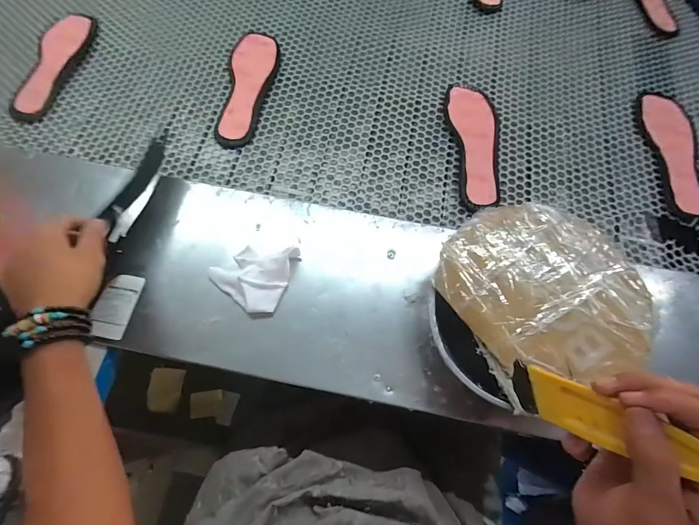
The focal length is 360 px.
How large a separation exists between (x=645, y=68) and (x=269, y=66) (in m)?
0.683

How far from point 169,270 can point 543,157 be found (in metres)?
0.591

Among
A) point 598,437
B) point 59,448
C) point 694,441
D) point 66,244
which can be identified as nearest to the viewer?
point 694,441

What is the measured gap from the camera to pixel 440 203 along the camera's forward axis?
21.64 inches

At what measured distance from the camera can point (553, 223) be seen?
427mm

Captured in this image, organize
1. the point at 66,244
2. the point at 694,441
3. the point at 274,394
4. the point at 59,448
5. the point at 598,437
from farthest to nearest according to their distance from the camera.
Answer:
1. the point at 274,394
2. the point at 66,244
3. the point at 59,448
4. the point at 598,437
5. the point at 694,441

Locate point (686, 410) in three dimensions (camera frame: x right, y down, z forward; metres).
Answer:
(0.193, 0.084, 0.206)

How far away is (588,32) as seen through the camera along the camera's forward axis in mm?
691

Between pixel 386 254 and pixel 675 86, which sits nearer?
pixel 386 254

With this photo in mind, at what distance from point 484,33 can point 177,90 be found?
22.75 inches

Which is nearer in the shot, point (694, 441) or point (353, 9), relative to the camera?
point (694, 441)

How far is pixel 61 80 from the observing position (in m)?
0.621

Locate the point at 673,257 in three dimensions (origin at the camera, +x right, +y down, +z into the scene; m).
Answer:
(0.461, -0.006, 0.512)

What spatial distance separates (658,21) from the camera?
2.337ft

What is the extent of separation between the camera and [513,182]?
0.566 m

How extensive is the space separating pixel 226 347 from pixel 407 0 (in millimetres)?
737

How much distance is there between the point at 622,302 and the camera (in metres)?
0.387

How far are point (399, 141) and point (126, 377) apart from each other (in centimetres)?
101.0

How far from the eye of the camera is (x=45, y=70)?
619 mm

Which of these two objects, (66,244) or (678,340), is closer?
(66,244)

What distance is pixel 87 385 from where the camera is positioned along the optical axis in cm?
31.7

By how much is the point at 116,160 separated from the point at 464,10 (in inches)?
27.43

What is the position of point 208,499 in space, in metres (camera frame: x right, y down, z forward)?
(-0.192, 0.322, 0.489)
